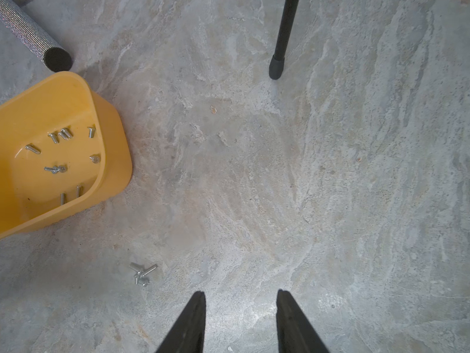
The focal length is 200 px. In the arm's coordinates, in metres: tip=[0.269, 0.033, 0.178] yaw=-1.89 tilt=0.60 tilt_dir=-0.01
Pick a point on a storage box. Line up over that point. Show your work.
Storage box: at (113, 146)
Where the gripper would land: (268, 242)
Offset right in the picture: about -0.200 m
Offset up in the picture: about 0.116 m
Picture right, in the arm's axes = (cos(yaw), sin(yaw)) = (cos(-1.89), sin(-1.89)) = (-0.314, -0.949)
Picture up, in the arm's axes = (-sin(yaw), cos(yaw)) = (0.949, -0.314)
Move = offset right * picture right + offset up * picture up = -0.200 * (-0.314, -0.949) + 0.116 * (0.949, -0.314) = (0.173, 0.153) m
Goal = tip + move = (0.269, 0.033) + (0.173, 0.153) = (0.442, 0.186) m
Length of the move = sqrt(0.173^2 + 0.153^2) = 0.231 m
Lined up to begin with (within 0.02 m)? 0.231 >= 0.02, so no
